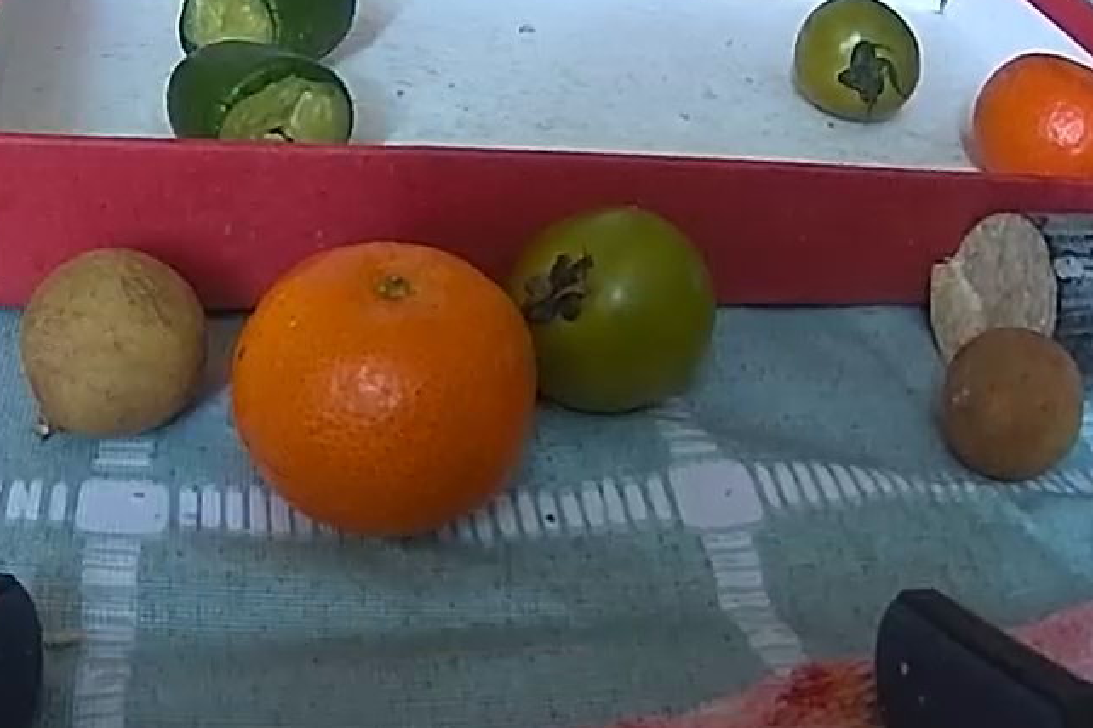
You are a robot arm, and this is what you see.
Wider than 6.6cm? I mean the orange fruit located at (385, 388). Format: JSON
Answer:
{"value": false}
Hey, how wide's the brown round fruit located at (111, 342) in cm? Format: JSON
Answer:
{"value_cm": 2.7}
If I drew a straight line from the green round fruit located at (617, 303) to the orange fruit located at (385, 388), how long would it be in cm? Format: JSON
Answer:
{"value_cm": 4.7}
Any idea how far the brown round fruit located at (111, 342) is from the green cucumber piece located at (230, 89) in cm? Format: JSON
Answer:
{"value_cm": 6.9}
